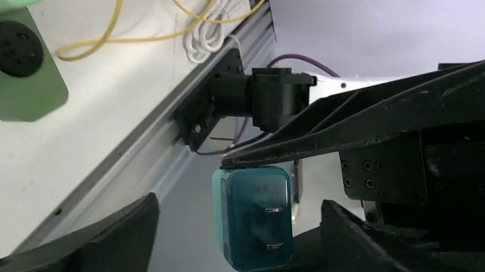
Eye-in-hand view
Distance of the plug from the lens? Answer: Approximately 13.2cm.
How much do the fingers need to go left or right to get in line with the plug? Answer: Right by 0.6cm.
